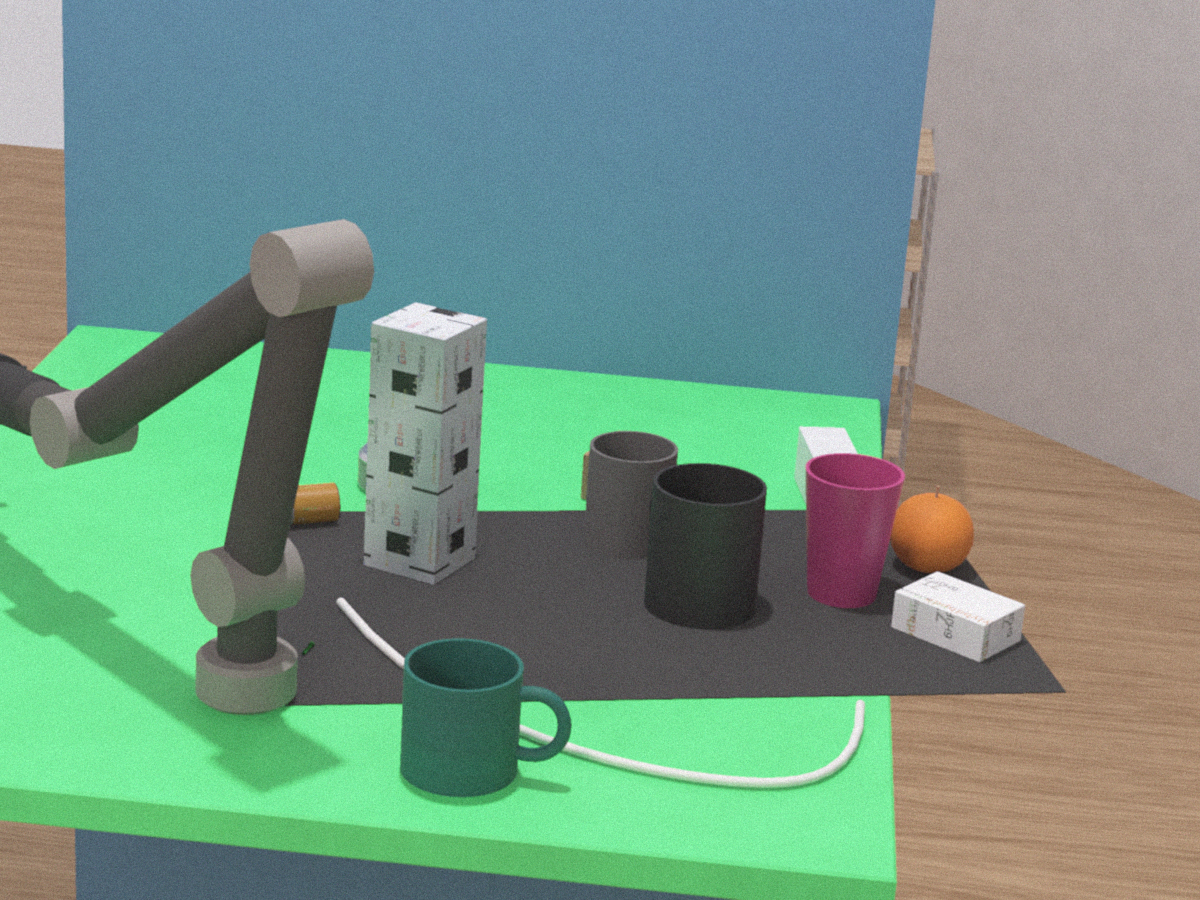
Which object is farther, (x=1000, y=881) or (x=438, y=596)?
(x=1000, y=881)

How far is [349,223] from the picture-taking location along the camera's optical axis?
5.170ft

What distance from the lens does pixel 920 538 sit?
1989 mm

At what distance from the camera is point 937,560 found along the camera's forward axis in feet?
6.540

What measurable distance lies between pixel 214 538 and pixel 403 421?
0.215 meters

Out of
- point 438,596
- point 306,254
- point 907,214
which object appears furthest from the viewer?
point 907,214

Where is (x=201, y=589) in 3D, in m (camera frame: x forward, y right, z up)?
(1.694, -0.282, -0.099)

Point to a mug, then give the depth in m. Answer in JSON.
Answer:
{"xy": [704, 545], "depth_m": 1.864}

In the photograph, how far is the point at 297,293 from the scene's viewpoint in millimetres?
1536

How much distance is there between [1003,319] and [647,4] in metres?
2.754

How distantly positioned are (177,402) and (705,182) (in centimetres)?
56.0

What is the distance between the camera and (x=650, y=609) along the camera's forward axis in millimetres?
1911

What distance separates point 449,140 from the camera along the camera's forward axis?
2381 mm

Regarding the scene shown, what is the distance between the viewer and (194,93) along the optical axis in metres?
2.390

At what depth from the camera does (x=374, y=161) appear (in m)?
2.396

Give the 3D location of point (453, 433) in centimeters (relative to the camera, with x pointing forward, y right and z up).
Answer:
(190.7, -11.7, 1.3)

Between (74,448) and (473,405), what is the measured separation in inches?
13.03
